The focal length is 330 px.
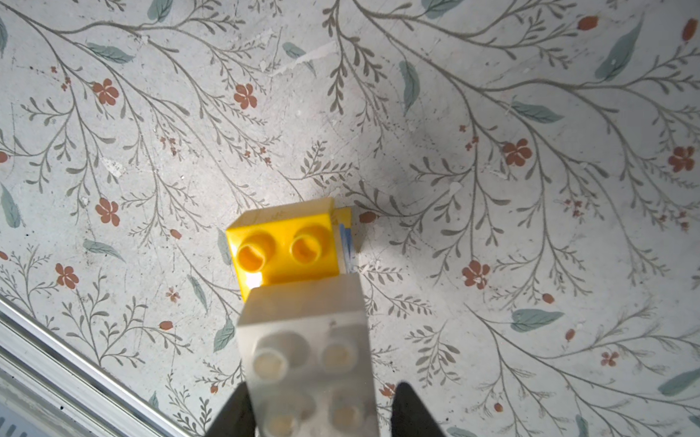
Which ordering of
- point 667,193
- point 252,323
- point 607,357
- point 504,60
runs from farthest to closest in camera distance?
1. point 607,357
2. point 667,193
3. point 504,60
4. point 252,323

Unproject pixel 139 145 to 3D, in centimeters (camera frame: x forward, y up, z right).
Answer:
(20.3, 4.4, -13.5)

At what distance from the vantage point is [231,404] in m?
0.08

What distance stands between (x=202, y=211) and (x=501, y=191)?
0.19m

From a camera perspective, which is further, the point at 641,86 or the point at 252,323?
the point at 641,86

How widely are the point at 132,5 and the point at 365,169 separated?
0.528ft

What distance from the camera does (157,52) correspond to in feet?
0.61

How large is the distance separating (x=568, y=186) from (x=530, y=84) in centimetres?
6.2

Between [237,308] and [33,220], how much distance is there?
0.506 ft

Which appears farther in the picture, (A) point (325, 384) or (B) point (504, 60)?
(B) point (504, 60)

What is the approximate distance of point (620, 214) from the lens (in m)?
0.21

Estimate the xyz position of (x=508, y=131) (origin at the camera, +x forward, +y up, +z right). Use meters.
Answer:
(0.199, 0.047, 0.091)

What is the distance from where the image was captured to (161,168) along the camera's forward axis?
20.8 cm

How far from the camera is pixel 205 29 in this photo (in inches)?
7.24

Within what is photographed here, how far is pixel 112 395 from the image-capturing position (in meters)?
0.26

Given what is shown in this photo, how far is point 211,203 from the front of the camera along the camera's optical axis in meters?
0.21

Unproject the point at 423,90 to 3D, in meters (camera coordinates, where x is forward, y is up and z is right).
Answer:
(0.193, 0.069, 0.041)

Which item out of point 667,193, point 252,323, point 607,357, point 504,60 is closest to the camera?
point 252,323

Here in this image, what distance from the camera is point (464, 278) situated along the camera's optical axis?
22.7 cm

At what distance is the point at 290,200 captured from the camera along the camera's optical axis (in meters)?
0.21

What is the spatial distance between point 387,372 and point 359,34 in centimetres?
21.4

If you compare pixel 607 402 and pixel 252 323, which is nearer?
pixel 252 323

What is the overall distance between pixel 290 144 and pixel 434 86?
90 mm
